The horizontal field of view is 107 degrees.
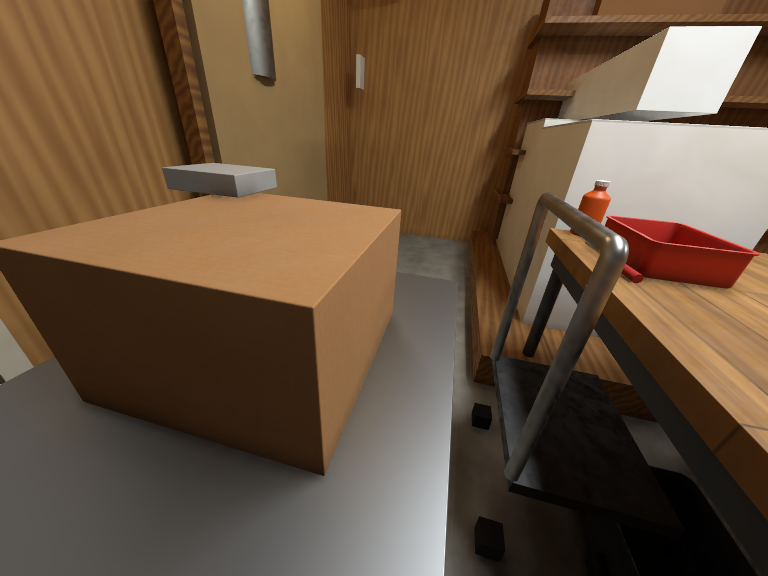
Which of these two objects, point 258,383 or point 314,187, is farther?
point 314,187

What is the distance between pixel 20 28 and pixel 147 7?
46.4 centimetres

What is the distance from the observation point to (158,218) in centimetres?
39.5

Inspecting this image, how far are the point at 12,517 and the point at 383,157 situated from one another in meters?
3.45

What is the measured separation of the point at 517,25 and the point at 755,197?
7.846ft

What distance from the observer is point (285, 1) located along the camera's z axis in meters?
1.53

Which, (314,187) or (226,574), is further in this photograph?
(314,187)

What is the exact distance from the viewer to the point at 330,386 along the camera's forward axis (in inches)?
11.56

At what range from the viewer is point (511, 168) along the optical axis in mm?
2570

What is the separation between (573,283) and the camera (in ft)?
3.15

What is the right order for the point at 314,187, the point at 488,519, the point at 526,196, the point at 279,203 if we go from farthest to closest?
the point at 314,187 > the point at 526,196 > the point at 488,519 > the point at 279,203

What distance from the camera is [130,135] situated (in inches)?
43.50

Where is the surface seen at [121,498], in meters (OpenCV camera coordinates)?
(-0.274, 0.220, 0.299)

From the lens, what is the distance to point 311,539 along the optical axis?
0.28 metres

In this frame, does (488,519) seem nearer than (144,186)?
Yes

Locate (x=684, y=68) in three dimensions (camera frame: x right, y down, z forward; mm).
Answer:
(1224, -894, 1166)

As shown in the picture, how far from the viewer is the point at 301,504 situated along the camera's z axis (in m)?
0.30

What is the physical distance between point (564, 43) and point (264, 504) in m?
3.11

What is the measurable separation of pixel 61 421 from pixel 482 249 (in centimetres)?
274.5

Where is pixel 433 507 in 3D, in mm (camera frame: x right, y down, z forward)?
(53, 237, 308)

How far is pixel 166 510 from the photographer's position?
29.2 cm

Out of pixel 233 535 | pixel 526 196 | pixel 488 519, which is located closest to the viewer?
pixel 233 535

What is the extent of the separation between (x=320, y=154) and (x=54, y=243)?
84.30 inches
